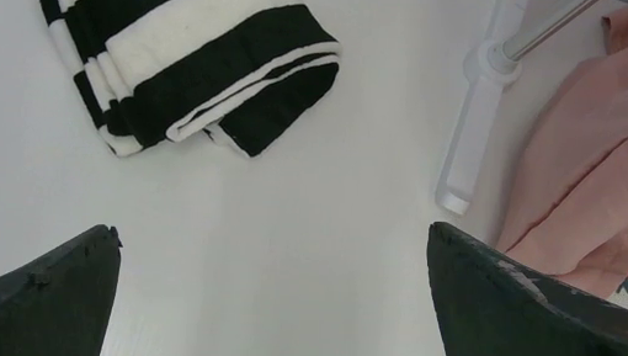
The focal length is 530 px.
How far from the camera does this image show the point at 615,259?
515mm

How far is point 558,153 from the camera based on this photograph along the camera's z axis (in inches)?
16.58

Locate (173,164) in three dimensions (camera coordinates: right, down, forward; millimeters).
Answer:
(-130, -13, 482)

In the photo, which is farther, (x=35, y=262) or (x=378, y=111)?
(x=378, y=111)

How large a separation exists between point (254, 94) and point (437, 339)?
0.275 m

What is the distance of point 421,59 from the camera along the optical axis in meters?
0.587

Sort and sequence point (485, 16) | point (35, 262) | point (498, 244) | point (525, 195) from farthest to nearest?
point (485, 16) → point (498, 244) → point (525, 195) → point (35, 262)

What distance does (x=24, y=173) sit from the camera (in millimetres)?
447

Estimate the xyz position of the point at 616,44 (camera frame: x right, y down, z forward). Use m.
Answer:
(0.360, -0.159, 0.654)

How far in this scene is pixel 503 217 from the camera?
0.550m

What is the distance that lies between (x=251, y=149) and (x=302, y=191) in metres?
0.063

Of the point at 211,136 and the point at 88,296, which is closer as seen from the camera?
the point at 88,296

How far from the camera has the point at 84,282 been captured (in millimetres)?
118

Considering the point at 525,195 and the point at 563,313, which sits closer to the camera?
the point at 563,313

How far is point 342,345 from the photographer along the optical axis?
0.469 metres

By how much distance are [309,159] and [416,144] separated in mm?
116

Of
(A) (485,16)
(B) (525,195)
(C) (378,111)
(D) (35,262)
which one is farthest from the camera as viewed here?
(A) (485,16)

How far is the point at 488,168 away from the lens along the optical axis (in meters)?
0.563

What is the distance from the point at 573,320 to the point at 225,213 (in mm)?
415

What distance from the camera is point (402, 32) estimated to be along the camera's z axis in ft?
1.948

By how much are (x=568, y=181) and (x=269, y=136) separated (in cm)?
25.1

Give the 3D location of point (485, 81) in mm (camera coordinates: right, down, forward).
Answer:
(181, -102, 574)
